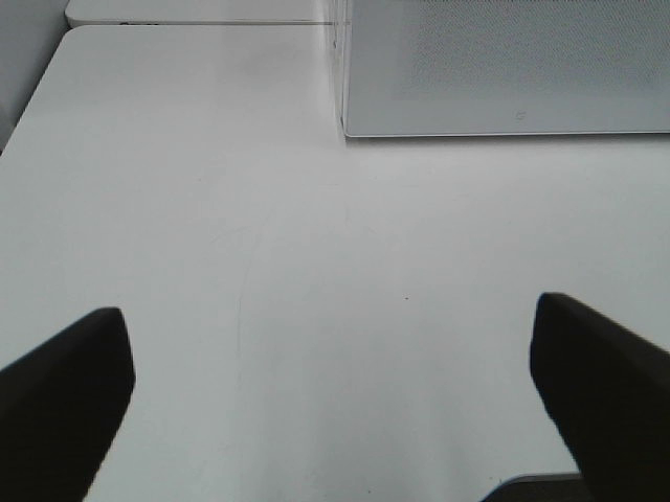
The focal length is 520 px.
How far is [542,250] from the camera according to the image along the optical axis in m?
0.451

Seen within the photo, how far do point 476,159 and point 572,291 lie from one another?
0.165 m

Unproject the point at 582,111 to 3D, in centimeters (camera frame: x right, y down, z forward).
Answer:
(25.0, -11.7, 52.2)

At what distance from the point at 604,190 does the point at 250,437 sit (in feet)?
1.284

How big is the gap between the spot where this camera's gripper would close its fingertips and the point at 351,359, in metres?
0.269

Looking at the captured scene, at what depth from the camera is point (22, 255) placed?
1.441 feet

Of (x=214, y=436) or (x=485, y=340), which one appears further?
(x=485, y=340)

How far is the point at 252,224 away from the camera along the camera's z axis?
1.527 ft

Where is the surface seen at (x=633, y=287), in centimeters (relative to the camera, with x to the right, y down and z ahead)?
(24.6, 4.8, 42.7)

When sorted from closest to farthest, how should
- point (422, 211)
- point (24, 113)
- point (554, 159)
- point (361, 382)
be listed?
point (361, 382) → point (422, 211) → point (554, 159) → point (24, 113)

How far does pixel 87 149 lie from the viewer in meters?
0.528

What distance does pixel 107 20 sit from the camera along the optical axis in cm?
69.0

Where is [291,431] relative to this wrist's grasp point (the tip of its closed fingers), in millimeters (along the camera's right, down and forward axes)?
(-28, 104, 226)

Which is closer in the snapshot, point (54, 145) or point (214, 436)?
point (214, 436)

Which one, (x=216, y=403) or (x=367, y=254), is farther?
(x=367, y=254)

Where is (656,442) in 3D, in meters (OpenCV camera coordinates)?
(0.051, 0.034, 0.081)

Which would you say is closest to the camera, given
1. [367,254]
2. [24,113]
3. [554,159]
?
[367,254]

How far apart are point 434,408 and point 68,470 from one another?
0.302 metres

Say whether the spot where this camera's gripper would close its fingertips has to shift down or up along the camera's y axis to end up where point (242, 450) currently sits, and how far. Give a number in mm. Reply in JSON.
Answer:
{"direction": "down", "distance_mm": 113}

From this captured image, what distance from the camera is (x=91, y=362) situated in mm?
102

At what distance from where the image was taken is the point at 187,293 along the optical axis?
0.417 metres

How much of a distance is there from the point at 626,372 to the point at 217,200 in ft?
1.406

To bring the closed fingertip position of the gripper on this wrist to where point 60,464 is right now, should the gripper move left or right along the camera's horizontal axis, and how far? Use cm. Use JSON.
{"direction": "left", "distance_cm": 4.8}

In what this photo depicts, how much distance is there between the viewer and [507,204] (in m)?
0.485

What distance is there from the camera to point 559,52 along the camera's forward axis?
1.547ft

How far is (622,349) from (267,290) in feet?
1.133

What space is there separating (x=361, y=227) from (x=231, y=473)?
225mm
